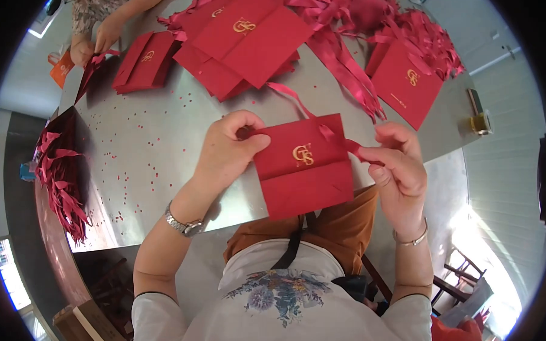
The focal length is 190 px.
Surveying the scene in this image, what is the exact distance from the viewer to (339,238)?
44.4 centimetres

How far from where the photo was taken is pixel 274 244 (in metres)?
0.385

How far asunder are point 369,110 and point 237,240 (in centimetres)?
41.1

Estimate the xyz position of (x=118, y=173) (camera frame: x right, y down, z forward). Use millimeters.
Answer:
(-324, 1, 289)

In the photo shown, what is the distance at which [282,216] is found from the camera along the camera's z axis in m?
0.282

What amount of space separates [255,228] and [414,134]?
1.263ft

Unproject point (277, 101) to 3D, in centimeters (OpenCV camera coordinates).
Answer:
(0.8, -12.1, 30.8)

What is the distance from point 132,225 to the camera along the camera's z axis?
0.933 feet

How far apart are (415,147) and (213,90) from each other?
0.280 meters

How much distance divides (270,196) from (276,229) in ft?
0.601

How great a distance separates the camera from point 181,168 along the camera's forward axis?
0.948ft

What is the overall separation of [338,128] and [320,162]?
58 mm

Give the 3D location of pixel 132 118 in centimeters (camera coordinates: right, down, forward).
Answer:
(-29.3, -11.4, 29.4)

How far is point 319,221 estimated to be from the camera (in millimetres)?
548

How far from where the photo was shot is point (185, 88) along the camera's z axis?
29.5 centimetres

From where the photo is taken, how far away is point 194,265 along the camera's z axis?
980 millimetres

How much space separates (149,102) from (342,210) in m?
0.551

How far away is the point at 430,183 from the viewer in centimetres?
105.1
